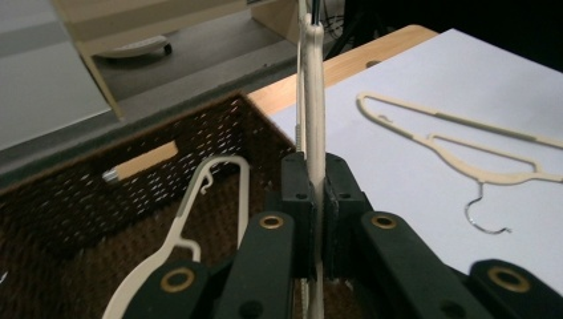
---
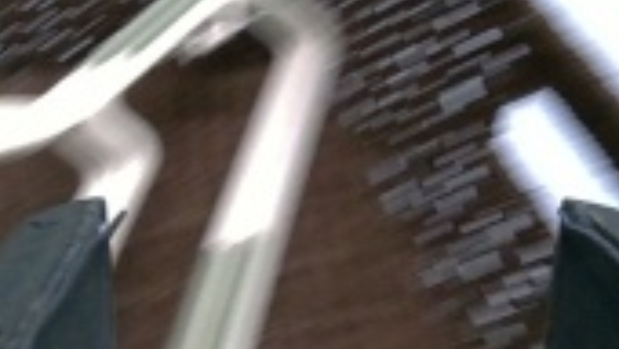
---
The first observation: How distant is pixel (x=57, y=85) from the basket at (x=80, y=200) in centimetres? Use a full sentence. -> A string stretched from the basket at (x=80, y=200) to pixel (x=57, y=85) would measure 113.8 cm.
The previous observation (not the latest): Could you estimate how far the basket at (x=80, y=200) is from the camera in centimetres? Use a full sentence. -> The distance from the camera to the basket at (x=80, y=200) comes out to 29.6 cm.
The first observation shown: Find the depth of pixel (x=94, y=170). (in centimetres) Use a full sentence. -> In camera coordinates, pixel (x=94, y=170) has a depth of 28.7 cm.
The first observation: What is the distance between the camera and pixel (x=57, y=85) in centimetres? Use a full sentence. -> Pixel (x=57, y=85) is at a depth of 114.0 cm.
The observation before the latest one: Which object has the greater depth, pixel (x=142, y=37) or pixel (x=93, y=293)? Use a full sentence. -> Looking at pixel (x=142, y=37) and pixel (x=93, y=293), the one further back is pixel (x=142, y=37).
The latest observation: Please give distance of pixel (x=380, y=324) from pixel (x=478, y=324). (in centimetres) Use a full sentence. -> The actual distance between pixel (x=380, y=324) and pixel (x=478, y=324) is close to 3.5 cm.
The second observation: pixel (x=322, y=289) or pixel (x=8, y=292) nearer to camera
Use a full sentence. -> Between pixel (x=322, y=289) and pixel (x=8, y=292), the one closer to the camera is pixel (x=8, y=292).
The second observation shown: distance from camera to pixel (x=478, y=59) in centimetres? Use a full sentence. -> The distance between the lens and pixel (x=478, y=59) is 26.0 cm.
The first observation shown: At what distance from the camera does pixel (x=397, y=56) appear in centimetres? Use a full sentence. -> Measured from the camera, pixel (x=397, y=56) is 61.4 cm away.
